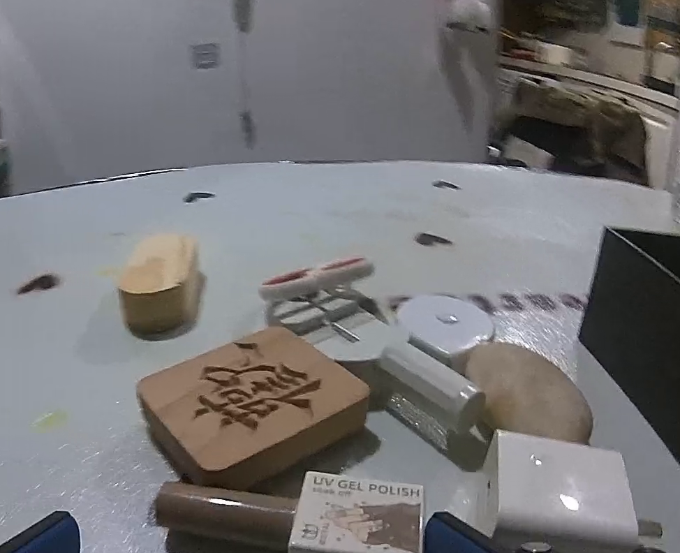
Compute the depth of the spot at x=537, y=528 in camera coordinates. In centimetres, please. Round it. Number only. 14
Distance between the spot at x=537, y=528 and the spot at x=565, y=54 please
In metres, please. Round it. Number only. 2.96
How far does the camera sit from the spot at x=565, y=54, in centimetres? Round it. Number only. 249
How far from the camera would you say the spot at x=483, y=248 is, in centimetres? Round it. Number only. 40
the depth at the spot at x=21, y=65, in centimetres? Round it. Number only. 93
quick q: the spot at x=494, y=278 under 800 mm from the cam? yes
